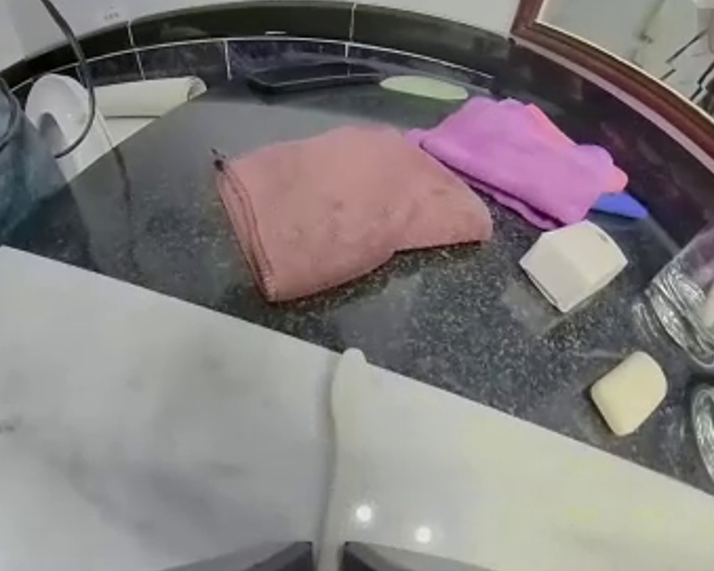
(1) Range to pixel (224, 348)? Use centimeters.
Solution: 13.5
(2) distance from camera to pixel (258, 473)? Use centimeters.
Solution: 10.0
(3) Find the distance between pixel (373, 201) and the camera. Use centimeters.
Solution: 18.8
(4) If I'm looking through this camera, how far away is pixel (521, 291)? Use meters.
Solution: 0.184
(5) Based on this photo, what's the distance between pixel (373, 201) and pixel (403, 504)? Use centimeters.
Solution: 15.7
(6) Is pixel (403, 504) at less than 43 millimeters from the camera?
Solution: no
